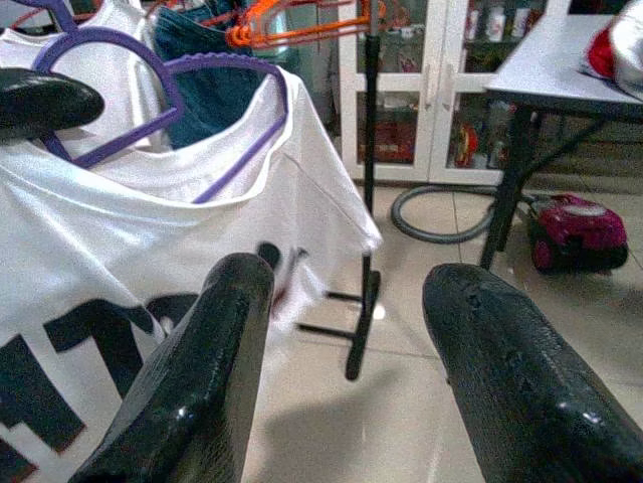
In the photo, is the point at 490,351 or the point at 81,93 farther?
the point at 81,93

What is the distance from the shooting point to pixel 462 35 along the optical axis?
1.27 metres

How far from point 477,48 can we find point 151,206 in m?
1.36

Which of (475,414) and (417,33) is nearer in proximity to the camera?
(475,414)

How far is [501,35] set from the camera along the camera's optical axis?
127.5 centimetres

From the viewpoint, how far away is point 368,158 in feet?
2.70

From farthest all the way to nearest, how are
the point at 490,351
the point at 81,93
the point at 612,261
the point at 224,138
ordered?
1. the point at 612,261
2. the point at 224,138
3. the point at 81,93
4. the point at 490,351

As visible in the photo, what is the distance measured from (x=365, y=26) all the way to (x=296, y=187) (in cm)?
54.9

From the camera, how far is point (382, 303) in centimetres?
116.0

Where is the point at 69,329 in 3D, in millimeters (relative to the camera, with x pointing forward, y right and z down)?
(260, -160, 59)

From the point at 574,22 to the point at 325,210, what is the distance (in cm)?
81.4

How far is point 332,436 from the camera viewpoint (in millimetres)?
856

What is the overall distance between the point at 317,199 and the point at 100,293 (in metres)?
0.24

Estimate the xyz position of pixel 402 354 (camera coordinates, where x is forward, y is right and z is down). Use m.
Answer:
(0.997, 0.201, 0.289)

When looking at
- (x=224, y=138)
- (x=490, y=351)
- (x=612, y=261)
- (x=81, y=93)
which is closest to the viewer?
(x=490, y=351)

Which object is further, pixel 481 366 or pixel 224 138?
pixel 224 138

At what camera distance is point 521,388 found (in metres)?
0.06

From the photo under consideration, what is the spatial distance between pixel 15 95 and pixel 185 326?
0.632 ft

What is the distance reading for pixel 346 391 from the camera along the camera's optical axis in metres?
0.93

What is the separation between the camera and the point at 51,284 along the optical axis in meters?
0.24

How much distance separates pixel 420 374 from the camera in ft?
3.10

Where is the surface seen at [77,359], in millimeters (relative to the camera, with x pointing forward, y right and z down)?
(270, -161, 82)

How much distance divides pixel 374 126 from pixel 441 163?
2.550 feet
